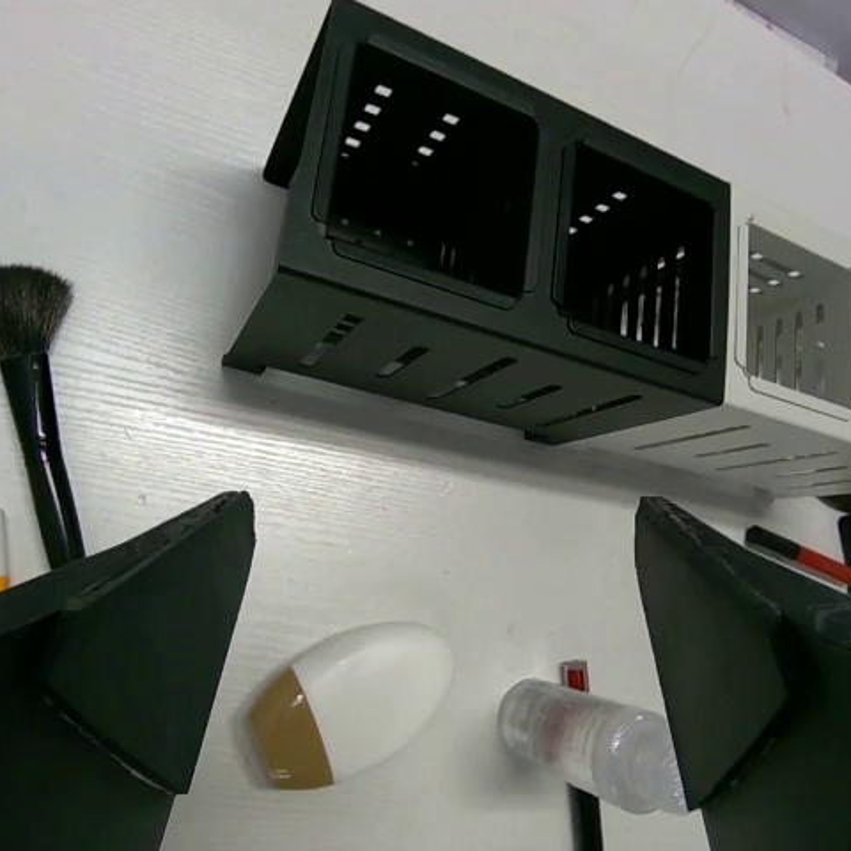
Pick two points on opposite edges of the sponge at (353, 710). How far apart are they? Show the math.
Physical span: about 6.0 cm
Endpoints: (319, 641), (379, 760)
Apparent span = sqrt((379 - 319)^2 + (760 - 641)^2) = 133 px
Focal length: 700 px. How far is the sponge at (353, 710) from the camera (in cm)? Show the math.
Distance from the camera = focal length * physical span / apparent span = 700 * 6.0 / 133 = 31.6 cm
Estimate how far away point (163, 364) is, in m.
0.317
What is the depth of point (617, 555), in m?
0.415
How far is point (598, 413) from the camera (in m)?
0.327
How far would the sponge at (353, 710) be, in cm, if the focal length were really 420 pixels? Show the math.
Distance from the camera = focal length * physical span / apparent span = 420 * 6.0 / 133 = 18.9 cm
